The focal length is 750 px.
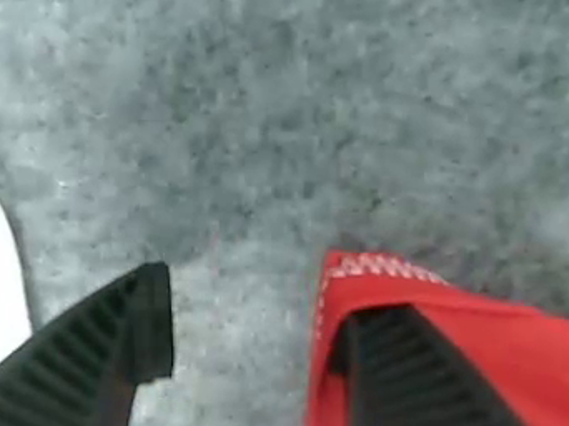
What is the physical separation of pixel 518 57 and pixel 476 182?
24 millimetres

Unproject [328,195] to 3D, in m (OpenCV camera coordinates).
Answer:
(0.008, -0.003, 0.143)

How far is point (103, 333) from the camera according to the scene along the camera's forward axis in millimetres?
111

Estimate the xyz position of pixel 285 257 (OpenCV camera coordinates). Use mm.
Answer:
(0, 8, 146)

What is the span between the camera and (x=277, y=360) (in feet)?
0.493

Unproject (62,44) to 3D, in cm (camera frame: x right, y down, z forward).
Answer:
(-4.0, -3.0, 13.1)

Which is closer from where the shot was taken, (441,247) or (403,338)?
(403,338)

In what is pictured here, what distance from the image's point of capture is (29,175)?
0.450ft

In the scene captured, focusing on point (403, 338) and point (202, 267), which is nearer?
point (403, 338)

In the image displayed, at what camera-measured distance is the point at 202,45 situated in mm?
133

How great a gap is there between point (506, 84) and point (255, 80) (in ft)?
0.149

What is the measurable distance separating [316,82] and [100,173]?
1.72 inches

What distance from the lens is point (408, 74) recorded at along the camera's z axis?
137 millimetres

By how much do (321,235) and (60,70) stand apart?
2.27 inches

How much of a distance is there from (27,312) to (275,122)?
0.060 metres

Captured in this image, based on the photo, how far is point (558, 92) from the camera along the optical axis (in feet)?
0.461

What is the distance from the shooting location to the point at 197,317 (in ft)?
0.485

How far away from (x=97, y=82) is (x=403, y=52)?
0.056 m

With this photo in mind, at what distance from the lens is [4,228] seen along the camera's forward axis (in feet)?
0.453

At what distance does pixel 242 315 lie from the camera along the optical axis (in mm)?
148

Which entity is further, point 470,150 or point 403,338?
point 470,150
